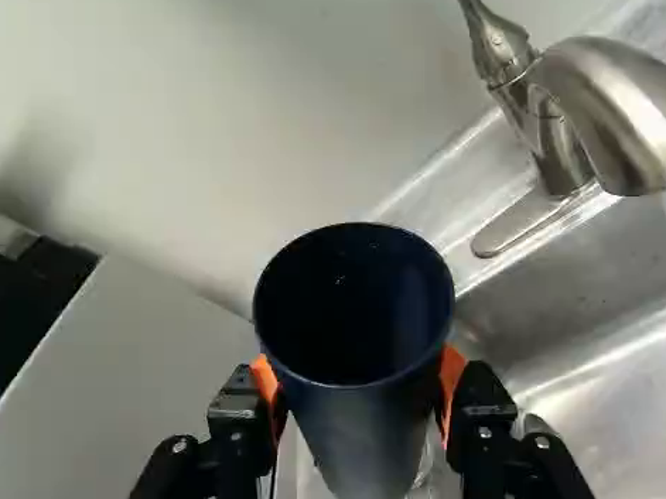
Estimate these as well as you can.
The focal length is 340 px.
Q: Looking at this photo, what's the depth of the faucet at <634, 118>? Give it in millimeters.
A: 145 mm
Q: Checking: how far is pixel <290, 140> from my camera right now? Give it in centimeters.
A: 46.2 cm
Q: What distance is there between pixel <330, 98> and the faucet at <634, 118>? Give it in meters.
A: 0.340 m
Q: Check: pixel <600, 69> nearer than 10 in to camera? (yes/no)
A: yes
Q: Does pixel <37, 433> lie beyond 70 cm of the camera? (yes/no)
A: no
